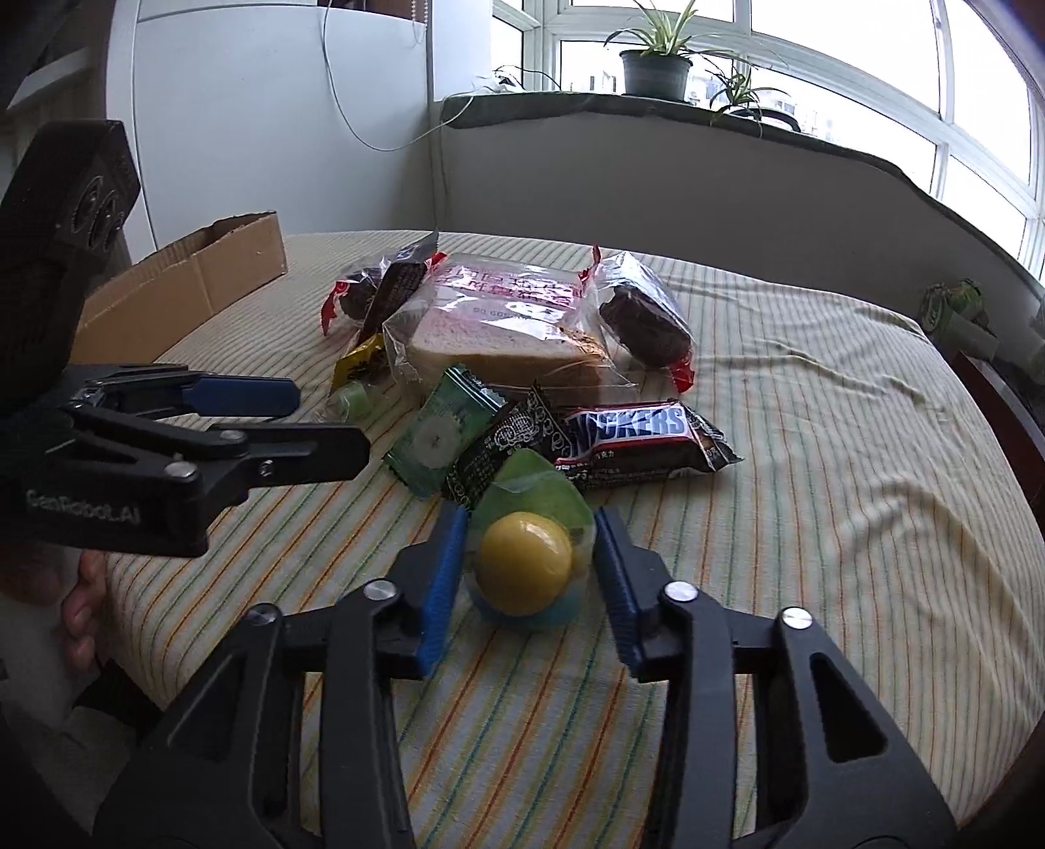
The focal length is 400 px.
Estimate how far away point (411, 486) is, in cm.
13.7
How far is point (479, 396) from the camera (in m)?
0.135
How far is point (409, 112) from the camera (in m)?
0.611
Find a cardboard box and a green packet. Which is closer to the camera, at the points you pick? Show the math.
Cardboard box: at (223, 249), depth ≈ 24.8 cm
Green packet: at (458, 411), depth ≈ 13.6 cm
Compare the depths: 13.6 < 24.8
Answer: green packet
